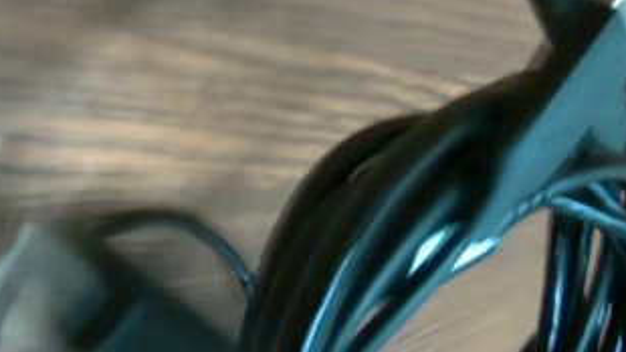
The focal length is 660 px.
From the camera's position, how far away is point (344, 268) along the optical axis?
9.4cm

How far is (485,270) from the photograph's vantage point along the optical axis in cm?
46.6

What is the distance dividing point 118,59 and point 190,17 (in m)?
0.027

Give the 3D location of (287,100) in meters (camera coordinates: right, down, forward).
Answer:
(-0.009, -0.028, 0.246)

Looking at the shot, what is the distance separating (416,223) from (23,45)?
12.0 cm

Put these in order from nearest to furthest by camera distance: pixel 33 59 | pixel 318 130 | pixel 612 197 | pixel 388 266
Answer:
pixel 388 266 < pixel 612 197 < pixel 33 59 < pixel 318 130

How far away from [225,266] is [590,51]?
17.8 centimetres

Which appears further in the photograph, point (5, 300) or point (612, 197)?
point (5, 300)

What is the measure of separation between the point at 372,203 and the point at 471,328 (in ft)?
1.416

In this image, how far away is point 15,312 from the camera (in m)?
0.199

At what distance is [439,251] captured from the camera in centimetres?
10.3

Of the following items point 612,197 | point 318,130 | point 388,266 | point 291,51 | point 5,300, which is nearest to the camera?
point 388,266

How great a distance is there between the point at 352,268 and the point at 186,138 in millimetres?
136

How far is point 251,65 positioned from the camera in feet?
0.744

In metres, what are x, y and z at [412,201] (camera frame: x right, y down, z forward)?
(0.016, 0.004, 0.103)

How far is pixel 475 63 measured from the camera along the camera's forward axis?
333mm

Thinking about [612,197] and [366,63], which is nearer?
[612,197]

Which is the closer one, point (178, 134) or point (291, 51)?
point (178, 134)

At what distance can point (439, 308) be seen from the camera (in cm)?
43.6

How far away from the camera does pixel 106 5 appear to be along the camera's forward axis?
180 mm

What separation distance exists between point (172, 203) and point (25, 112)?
64 millimetres

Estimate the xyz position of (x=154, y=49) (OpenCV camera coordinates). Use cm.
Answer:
(-4.7, -3.7, 19.6)

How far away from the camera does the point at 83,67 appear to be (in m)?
0.183
